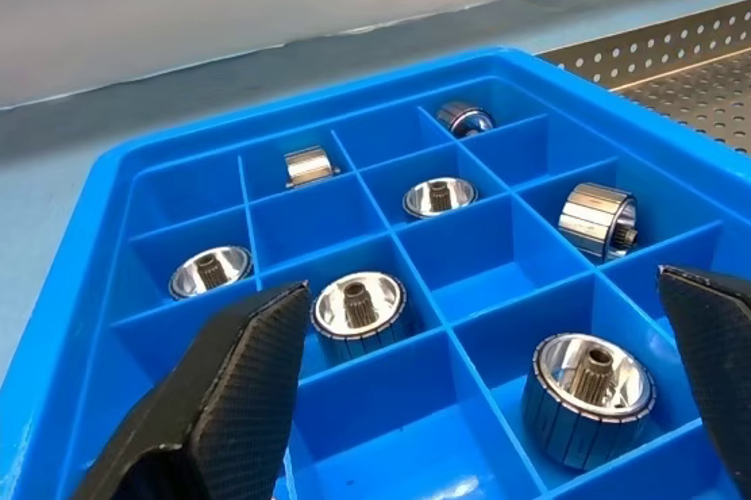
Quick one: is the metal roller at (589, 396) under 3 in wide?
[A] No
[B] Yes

B

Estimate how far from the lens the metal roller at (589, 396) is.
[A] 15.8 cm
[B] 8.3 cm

A

